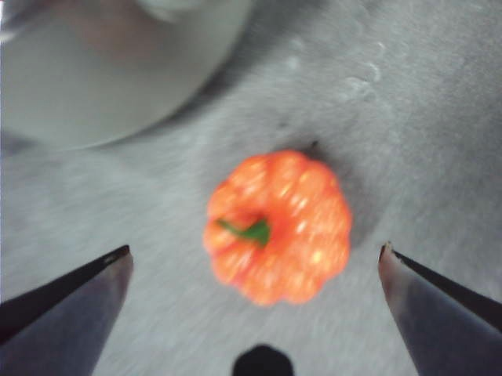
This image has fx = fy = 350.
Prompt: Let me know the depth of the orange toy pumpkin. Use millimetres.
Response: 177 millimeters

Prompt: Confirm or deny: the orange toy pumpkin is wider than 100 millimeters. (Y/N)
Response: N

